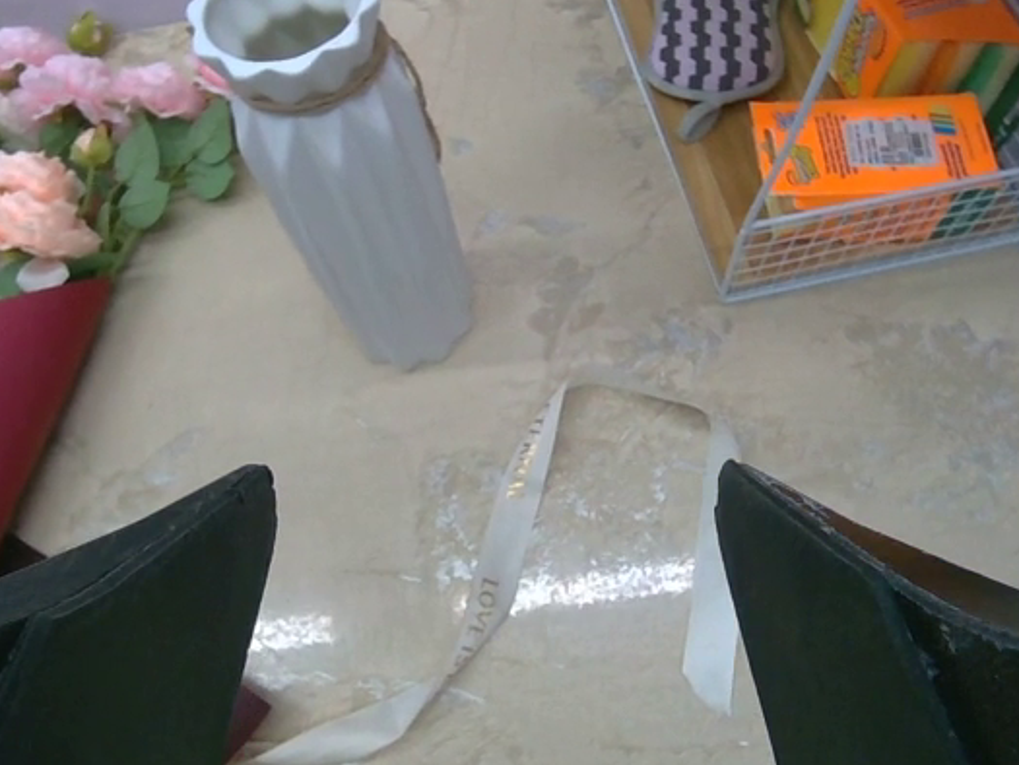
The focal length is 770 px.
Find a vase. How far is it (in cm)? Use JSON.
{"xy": [340, 144], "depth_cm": 29.6}
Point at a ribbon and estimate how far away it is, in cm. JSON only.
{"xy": [354, 736], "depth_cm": 39.3}
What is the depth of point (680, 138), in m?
0.509
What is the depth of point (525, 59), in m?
0.567
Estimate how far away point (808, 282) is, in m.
0.470
